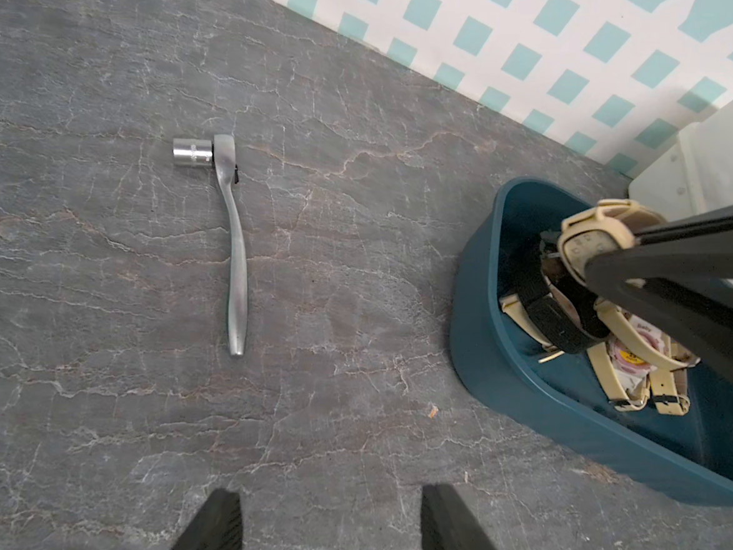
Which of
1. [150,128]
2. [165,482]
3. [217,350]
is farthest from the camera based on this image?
[150,128]

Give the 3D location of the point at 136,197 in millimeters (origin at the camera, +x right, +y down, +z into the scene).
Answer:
(-151, -48, 260)

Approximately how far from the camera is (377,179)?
0.356 meters

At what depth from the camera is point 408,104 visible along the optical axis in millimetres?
424

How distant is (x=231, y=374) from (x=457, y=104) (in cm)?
35.8

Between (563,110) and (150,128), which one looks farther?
(563,110)

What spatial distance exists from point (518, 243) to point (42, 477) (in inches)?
13.51

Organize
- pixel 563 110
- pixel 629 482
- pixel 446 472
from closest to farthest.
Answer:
1. pixel 446 472
2. pixel 629 482
3. pixel 563 110

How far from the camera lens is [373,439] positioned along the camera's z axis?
0.824ft

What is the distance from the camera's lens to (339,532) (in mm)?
221

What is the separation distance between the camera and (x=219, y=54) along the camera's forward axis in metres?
0.352

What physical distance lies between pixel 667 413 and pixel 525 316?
13.6cm

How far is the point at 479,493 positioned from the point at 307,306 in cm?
15.1

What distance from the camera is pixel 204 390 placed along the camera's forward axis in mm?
224

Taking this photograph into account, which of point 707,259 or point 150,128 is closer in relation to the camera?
point 707,259

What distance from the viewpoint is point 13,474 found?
6.86 inches

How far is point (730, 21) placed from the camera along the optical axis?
1.400 ft

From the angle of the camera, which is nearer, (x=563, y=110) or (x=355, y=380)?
(x=355, y=380)

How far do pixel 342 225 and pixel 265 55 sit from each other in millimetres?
177

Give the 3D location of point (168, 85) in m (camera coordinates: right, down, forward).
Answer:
(-0.156, -0.139, 0.314)

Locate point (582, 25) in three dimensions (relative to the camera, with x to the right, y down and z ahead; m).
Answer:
(0.212, -0.234, 0.443)

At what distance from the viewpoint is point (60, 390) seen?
0.643ft

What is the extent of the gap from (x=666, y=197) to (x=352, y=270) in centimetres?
33.7
